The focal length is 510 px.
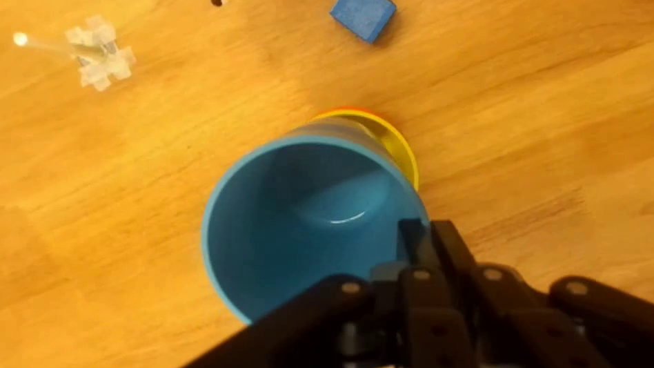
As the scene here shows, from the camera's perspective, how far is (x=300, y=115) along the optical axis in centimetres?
37.6

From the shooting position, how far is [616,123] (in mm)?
351

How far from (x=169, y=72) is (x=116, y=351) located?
25.2 cm

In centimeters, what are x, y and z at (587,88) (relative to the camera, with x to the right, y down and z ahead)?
(17.9, -6.6, 34.8)

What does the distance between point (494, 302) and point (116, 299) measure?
0.394 metres

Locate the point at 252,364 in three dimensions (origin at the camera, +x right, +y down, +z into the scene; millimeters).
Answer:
(-14, 34, 94)

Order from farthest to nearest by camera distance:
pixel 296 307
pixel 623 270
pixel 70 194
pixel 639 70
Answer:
pixel 70 194 > pixel 623 270 > pixel 639 70 > pixel 296 307

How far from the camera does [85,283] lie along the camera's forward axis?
1.423 ft

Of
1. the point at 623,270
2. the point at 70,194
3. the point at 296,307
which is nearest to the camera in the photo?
the point at 296,307

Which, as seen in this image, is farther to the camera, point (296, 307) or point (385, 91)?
point (385, 91)

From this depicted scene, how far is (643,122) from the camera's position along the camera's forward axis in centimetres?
34.9

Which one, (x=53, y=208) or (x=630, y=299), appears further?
(x=53, y=208)

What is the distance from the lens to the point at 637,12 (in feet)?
1.089

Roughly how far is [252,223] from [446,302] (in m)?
0.116

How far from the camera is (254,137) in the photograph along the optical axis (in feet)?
1.260

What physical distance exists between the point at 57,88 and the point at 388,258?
12.25 inches

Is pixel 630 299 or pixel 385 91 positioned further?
pixel 385 91

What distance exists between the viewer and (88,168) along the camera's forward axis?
40.6cm

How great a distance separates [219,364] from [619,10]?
35.2cm

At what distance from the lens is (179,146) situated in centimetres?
39.2

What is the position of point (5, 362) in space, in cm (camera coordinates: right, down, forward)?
(-29.5, 16.5, 46.5)

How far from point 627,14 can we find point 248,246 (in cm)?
29.6

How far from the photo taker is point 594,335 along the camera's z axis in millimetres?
113
